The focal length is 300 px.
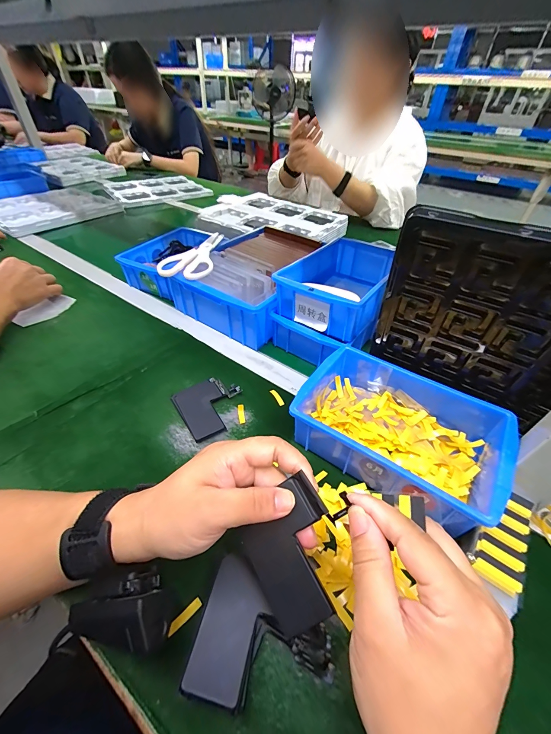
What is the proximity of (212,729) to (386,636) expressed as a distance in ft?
0.52

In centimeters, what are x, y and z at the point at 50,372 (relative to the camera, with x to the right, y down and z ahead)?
(-31.6, 0.8, 41.9)

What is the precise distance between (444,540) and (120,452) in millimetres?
322

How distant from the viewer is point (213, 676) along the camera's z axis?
18.4 centimetres

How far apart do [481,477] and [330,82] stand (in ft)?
4.44

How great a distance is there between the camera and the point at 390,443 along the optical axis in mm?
328

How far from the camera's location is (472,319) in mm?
279

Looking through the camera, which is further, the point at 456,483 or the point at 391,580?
the point at 456,483

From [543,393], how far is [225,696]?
354 millimetres

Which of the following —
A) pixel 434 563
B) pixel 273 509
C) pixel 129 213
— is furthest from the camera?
pixel 129 213

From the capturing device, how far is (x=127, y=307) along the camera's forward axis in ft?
1.85

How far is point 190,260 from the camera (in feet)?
1.60

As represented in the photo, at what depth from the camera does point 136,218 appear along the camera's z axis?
1.02 metres

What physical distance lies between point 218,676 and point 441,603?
0.495 feet

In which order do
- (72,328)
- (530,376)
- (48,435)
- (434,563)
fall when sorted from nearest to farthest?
(434,563), (530,376), (48,435), (72,328)

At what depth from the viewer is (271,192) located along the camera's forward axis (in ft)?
3.79

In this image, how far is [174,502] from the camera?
0.18 meters

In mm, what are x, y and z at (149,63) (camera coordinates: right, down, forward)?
(-534, -1285, 1263)

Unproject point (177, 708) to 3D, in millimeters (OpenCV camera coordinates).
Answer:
(-65, 225, 196)

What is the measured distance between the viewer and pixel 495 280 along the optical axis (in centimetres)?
24.4

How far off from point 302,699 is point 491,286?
0.34 m

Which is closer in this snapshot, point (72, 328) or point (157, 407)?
point (157, 407)

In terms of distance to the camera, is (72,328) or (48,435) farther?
(72,328)
